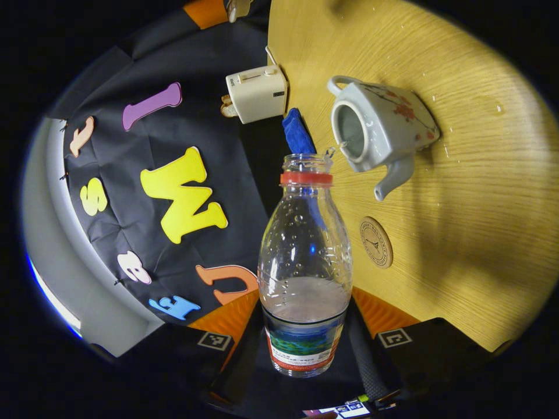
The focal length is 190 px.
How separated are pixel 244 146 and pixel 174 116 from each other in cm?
34.4

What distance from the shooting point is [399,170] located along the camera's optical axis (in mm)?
102

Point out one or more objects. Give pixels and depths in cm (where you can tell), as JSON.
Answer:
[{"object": "teapot", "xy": [378, 129], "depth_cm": 8.4}, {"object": "bottle", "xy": [305, 262], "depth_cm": 9.0}, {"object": "coaster", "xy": [375, 242], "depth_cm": 26.4}, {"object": "table", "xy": [488, 233]}]

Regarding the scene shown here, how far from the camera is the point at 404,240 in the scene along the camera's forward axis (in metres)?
0.19

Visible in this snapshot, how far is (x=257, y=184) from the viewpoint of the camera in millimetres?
609

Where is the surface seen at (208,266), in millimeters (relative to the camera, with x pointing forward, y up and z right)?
(718, -267, -307)

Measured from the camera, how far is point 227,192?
0.62 metres

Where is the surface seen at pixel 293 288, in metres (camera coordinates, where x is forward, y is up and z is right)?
(0.090, -0.047, 0.006)

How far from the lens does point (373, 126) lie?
85 mm

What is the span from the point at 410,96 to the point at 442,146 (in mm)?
50

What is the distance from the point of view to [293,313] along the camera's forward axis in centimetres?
8.8

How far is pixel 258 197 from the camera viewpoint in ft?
2.03

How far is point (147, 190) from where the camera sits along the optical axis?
0.62 m

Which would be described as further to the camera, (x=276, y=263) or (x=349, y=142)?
(x=349, y=142)

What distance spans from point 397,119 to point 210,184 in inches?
24.31

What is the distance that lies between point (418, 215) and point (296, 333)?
0.548 feet

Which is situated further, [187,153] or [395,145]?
[187,153]

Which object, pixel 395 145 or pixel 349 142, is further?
pixel 349 142
